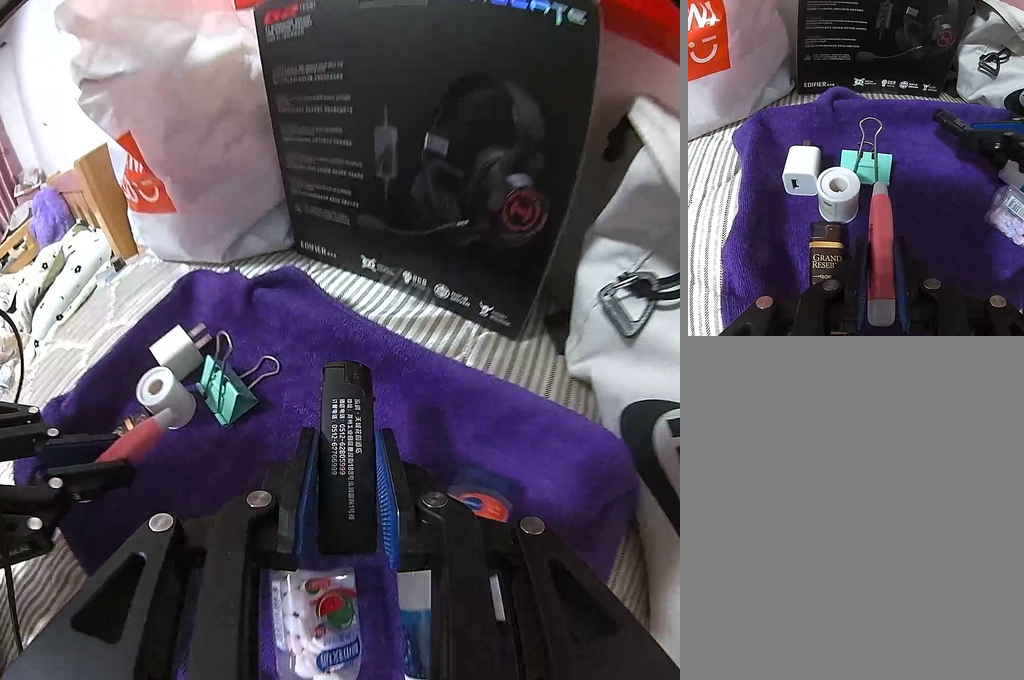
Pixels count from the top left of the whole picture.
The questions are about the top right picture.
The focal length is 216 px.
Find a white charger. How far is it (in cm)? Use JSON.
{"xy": [800, 169], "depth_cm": 14.4}
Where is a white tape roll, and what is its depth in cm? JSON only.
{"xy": [838, 194], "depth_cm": 13.5}
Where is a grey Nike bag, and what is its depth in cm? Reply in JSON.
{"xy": [1016, 64], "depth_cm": 22.9}
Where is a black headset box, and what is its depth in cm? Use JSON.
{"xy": [882, 18], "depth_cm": 19.0}
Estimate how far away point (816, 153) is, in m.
0.156
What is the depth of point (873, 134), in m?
0.208
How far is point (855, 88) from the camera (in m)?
0.264
